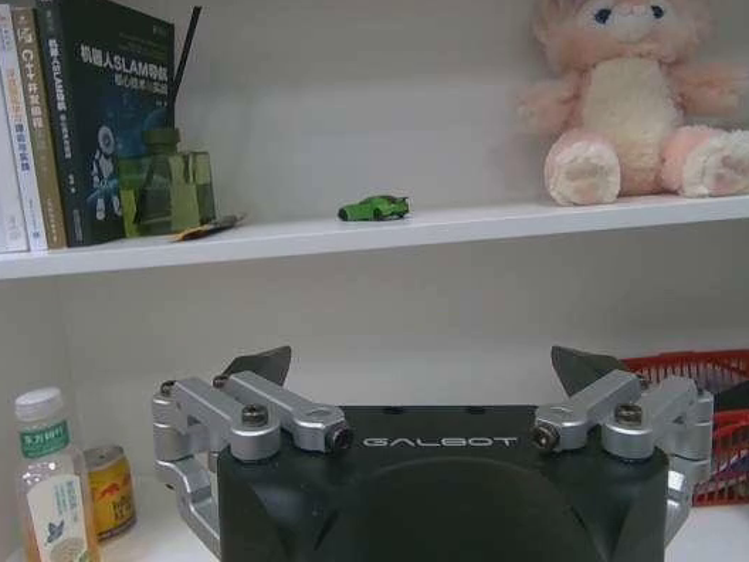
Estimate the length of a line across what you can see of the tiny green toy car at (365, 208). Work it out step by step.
Actual size ~ 7.6 cm
Opposite edges: (339, 208), (409, 208)
Apparent size = 409 - 339 = 70 px
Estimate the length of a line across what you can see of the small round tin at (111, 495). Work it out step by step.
Actual size ~ 9.9 cm
Opposite edges: (105, 445), (117, 534)
Apparent size = sqrt((117 - 105)**2 + (534 - 445)**2) = 90 px
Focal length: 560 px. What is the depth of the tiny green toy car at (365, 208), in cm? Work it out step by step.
Distance = focal length * actual size / apparent size = 560 * 7.6 / 70 = 60.8 cm
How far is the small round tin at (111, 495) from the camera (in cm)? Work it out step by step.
Distance = focal length * actual size / apparent size = 560 * 9.9 / 90 = 61.6 cm
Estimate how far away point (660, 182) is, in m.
0.587
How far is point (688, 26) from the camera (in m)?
0.614
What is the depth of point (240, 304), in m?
0.752
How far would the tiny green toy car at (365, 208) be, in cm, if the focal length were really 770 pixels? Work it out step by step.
Distance = focal length * actual size / apparent size = 770 * 7.6 / 70 = 83.6 cm
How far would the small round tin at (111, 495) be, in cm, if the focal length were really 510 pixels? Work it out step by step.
Distance = focal length * actual size / apparent size = 510 * 9.9 / 90 = 56.1 cm
